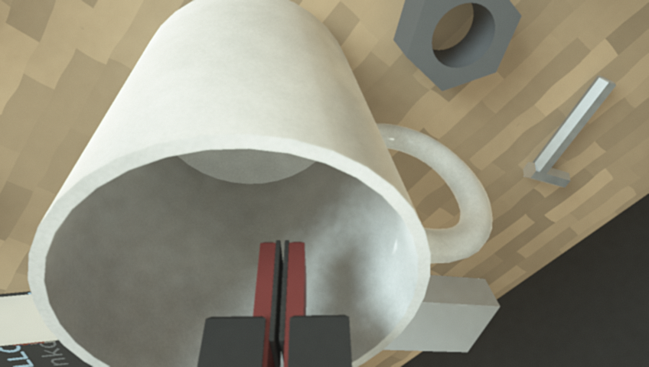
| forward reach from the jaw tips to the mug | 0.055 m |
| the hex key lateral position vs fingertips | 0.132 m right |
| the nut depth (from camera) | 0.176 m |
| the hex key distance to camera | 0.211 m |
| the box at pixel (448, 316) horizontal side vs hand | right |
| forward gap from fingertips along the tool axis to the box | 0.047 m |
